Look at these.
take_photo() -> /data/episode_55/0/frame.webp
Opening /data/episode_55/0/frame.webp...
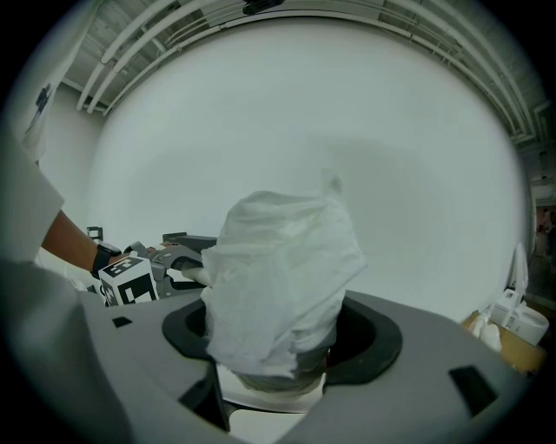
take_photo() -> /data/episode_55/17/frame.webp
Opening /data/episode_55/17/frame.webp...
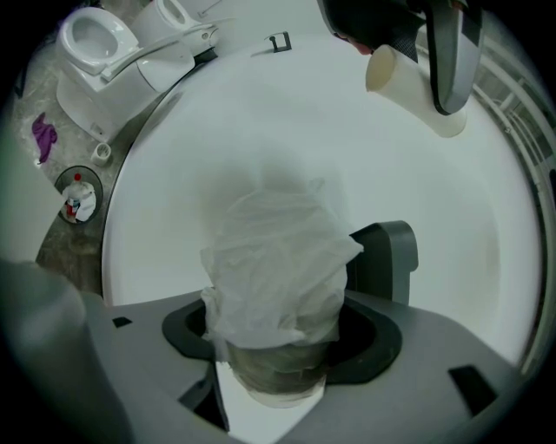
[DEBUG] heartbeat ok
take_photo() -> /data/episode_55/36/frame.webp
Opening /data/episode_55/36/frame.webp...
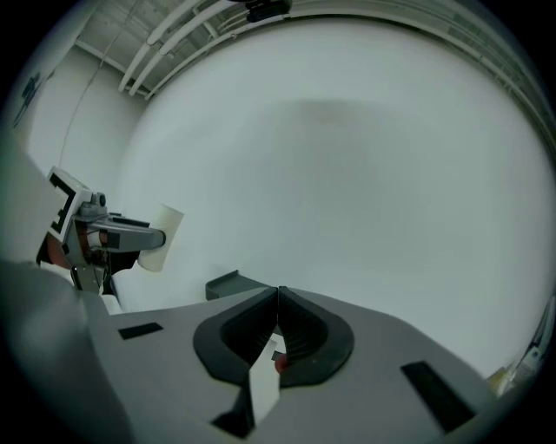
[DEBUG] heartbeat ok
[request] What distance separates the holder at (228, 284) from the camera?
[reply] About 20.9 cm
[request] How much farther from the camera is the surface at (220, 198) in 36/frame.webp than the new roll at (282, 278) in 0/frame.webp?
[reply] 22.7 cm
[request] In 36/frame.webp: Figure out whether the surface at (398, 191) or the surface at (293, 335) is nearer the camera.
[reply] The surface at (293, 335)
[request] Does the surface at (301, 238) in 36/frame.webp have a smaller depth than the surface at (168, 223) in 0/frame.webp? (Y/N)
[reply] Y
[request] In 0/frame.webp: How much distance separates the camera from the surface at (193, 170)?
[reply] About 37.2 cm
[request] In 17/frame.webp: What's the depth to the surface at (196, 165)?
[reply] About 23.6 cm
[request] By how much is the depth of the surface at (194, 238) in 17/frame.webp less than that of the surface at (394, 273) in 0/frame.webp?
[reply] 7.2 cm
